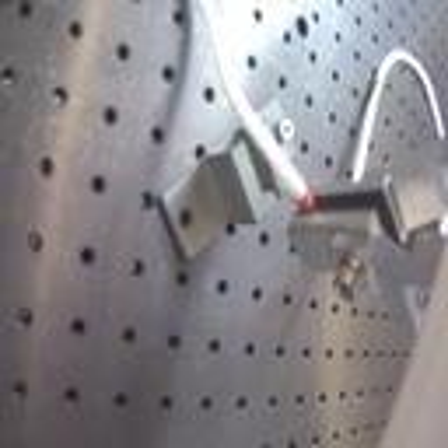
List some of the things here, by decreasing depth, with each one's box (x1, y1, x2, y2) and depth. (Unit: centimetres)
white cable: [346, 49, 444, 182]; 25.7 cm
gray metal bracket: [161, 102, 294, 259]; 17.3 cm

